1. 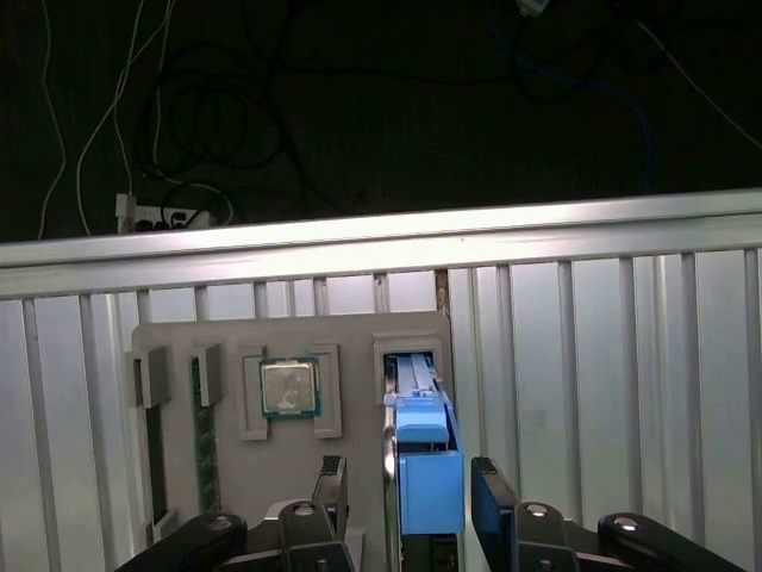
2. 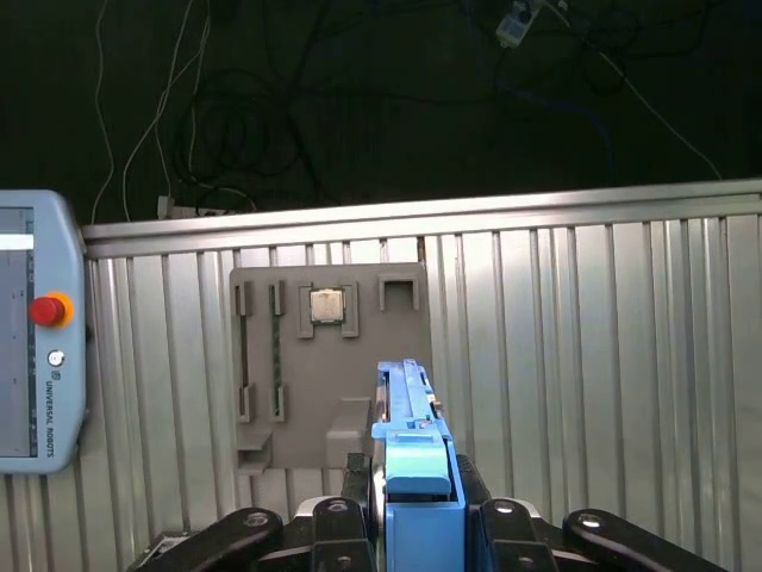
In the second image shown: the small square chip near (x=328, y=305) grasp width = 3.5 cm
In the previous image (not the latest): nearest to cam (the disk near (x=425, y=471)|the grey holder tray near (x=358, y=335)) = the disk
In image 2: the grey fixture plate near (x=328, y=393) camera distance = 50.3 cm
